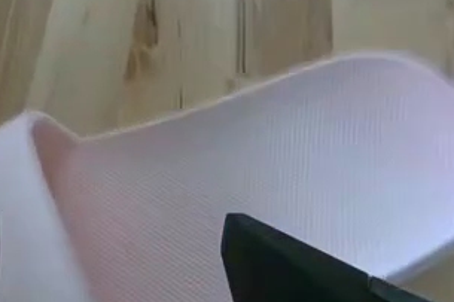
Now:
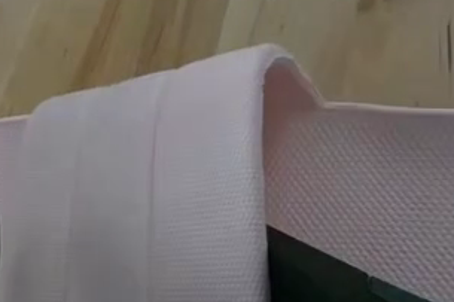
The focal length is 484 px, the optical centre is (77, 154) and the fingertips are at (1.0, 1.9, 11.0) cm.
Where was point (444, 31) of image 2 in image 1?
[178, 96]
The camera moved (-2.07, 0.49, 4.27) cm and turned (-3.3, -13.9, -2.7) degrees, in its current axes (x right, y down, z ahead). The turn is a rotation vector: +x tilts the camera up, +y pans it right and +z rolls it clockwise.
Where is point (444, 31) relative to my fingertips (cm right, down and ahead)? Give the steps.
Match in image 1: (178, 96)
Lens distortion: small
Corrected for the turn = (178, 96) rotated by (3.3, 13.9, 2.7) degrees = (315, 69)
Shift in x = 315 - 444 = -129 px
Pixels from centre = 315 - 77 = 238 px
Depth = (focal length * move right - pixels from centre * move ahead) / shift = (484 * (-2.07) - 238 * 4.27) / (-129) = (-1001.88 - 1016.26) / (-129) = -2018.14 / (-129) = 15.6 cm
Right of the camera: about 12.0 cm
Down from the camera: about -4.0 cm
Offset = (right, down, depth) - fingertips = (12.0, -4.0, 15.6) - (1.0, 1.9, 11.0) = (11.0, -5.9, 4.6) cm
If I closed now, would that point be between the fingertips? no
